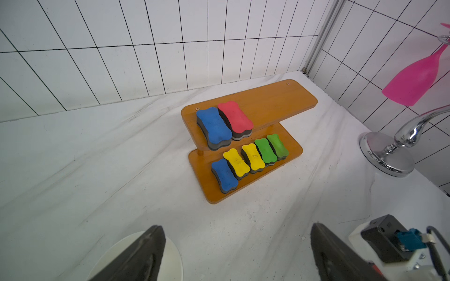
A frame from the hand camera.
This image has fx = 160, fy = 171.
[request] How far up or down in the gripper frame must the TCP shift to be aligned with the white bowl near <174, 260>? Round it. Answer in a sentence.
[reply] In the tool frame, the up-or-down offset from the tool line to the white bowl near <174, 260> is 16 cm down.
[request] I need to line up with the white bowl near <174, 260>. How far sideways? Round it. Answer in a sentence.
[reply] The side-to-side move that centers the gripper on the white bowl near <174, 260> is 9 cm to the left.
[request] Would the hand remain short of the white bowl near <174, 260> following a 20 cm forward move along its axis? Yes or no?
[reply] no
